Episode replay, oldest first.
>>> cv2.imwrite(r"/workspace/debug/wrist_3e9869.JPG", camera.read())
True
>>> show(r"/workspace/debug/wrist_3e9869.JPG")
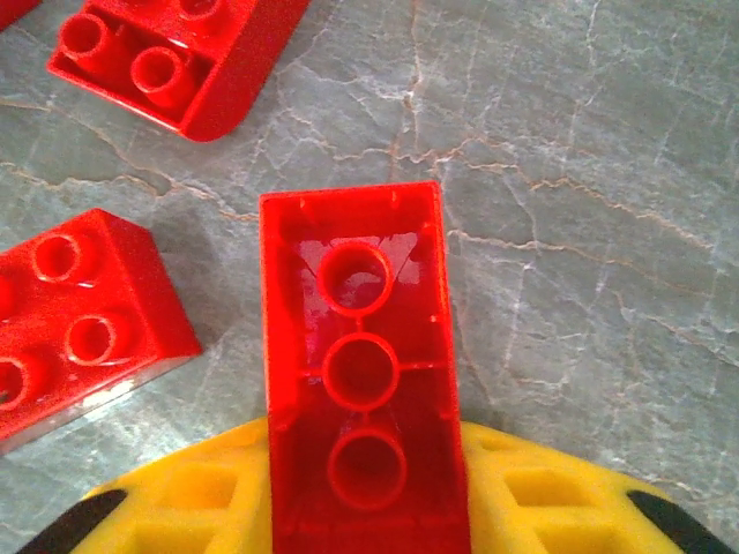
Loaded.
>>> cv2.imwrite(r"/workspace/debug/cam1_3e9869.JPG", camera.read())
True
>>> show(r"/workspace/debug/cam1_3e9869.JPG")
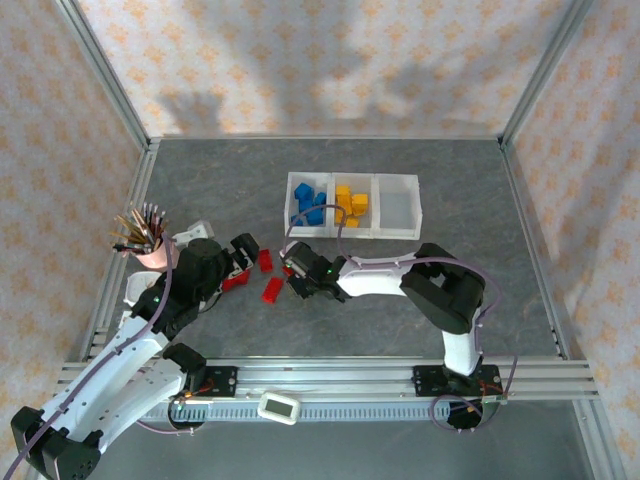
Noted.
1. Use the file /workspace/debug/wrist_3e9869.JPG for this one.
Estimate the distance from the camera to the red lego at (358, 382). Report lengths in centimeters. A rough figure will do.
8 cm
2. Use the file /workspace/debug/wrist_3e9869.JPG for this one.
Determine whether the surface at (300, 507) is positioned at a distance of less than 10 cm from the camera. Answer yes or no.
yes
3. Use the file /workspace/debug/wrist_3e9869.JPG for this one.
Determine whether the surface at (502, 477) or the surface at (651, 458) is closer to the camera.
the surface at (502, 477)
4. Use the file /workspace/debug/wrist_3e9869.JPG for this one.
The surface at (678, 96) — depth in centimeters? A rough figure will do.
10 cm
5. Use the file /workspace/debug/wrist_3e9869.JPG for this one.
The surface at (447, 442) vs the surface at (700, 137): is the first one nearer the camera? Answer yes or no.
yes
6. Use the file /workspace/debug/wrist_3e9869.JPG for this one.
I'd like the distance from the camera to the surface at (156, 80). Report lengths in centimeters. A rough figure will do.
9 cm
